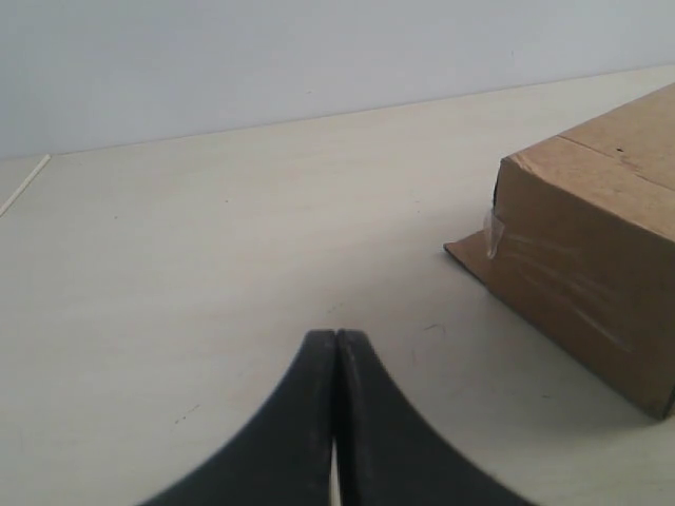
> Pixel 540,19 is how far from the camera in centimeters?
Roughly 60 cm from the viewpoint.
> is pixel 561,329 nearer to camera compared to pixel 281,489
no
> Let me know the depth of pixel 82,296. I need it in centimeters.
42 cm, roughly.
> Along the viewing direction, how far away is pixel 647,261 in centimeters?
Estimated at 24 cm.
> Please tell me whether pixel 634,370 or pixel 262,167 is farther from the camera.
I'd go with pixel 262,167.
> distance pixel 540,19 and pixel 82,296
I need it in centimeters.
About 56 cm apart.
